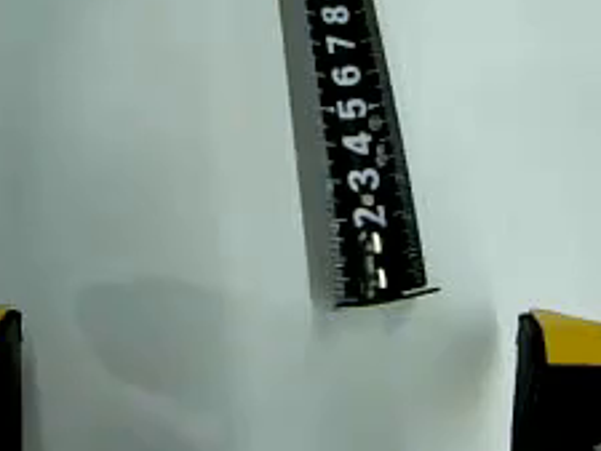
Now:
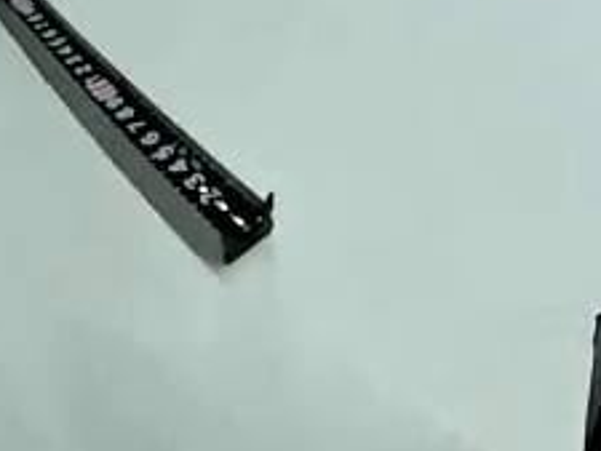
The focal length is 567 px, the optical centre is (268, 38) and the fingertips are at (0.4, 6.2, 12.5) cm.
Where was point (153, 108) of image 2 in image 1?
[374, 29]
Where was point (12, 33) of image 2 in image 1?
out of view
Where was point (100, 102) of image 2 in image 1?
out of view
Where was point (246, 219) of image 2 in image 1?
[389, 278]
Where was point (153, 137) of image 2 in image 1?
[351, 76]
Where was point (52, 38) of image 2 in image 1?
out of view
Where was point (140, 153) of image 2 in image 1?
[318, 91]
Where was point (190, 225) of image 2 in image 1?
[320, 229]
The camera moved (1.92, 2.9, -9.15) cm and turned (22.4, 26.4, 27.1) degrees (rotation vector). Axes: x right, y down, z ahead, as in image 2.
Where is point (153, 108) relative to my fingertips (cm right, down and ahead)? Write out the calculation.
Match in image 1: (374, 29)
Lens distortion: small
Corrected for the turn = (374, 29) rotated by (-22.4, -26.4, -27.1) degrees = (152, 271)
Disparity in y = 271 - 108 = 163 px
Pixels from centre = 271 - 38 = 233 px
Depth = (focal length · move down - pixels from centre · move ahead) / disparity = (567 · 2.9 - 233 · (-9.15)) / 163 = (1644.3 - (-2131.95)) / 163 = 3776.25 / 163 = 23.2 cm
Right of the camera = (x - centre x) · depth / focal length = (153 - 268) · 23.2 / 567 = -4.7 cm
Down from the camera = (y - centre y) · depth / focal length = (108 - 38) · 23.2 / 567 = 2.9 cm
Offset = (right, down, depth) - fingertips = (-4.7, 2.9, 23.2) - (0.4, 6.2, 12.5) = (-5.1, -3.3, 10.7) cm
Would the fingertips close on that exact spot? no
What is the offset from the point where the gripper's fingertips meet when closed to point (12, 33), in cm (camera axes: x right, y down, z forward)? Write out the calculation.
Match in image 1: out of view, so can't triangulate
Depth by eye ≈ 29.3 cm
Right of the camera ≈ -14.3 cm
Down from the camera ≈ -0.3 cm
Offset = (right, down, depth) - fingertips = (-14.3, -0.3, 29.3) - (0.4, 6.2, 12.5) = (-14.7, -6.5, 16.8) cm
Would the fingertips close on that exact spot? no
